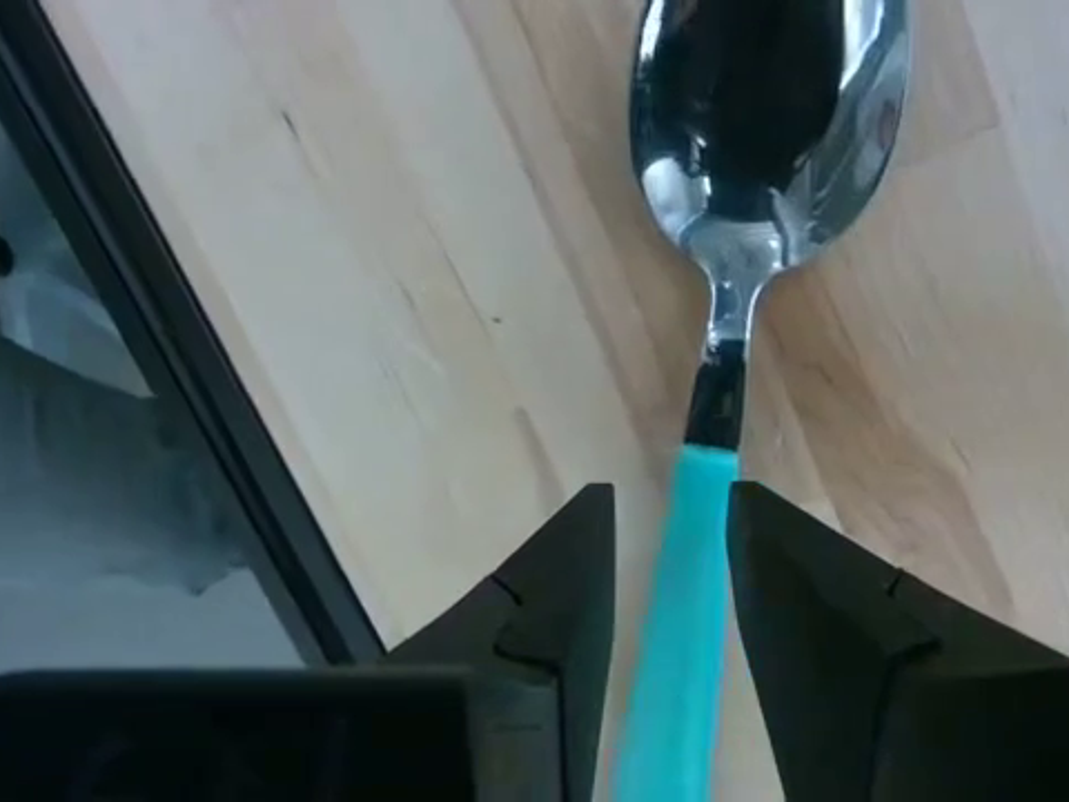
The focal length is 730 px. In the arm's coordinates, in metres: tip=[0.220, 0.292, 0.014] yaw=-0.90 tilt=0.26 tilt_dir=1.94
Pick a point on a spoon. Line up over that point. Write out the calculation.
Spoon: at (771, 76)
Spot straight below the gripper: (694, 503)
Gap right in the picture: about 0.008 m
Gap up in the picture: about 0.064 m
Picture right, in the arm's axes = (cos(yaw), sin(yaw)) = (cos(-0.90), sin(-0.90)) = (0.622, -0.783)
Picture up, in the arm's axes = (-sin(yaw), cos(yaw)) = (0.783, 0.622)
Move = gap right * picture right + gap up * picture up = 0.008 * (0.622, -0.783) + 0.064 * (0.783, 0.622) = (0.055, 0.034) m
New position = tip + move = (0.220, 0.292) + (0.055, 0.034) = (0.275, 0.326) m
Distance to move = sqrt(0.055^2 + 0.034^2) = 0.065 m
Already lined up (within 0.02 m)? 0.065 >= 0.02, so no
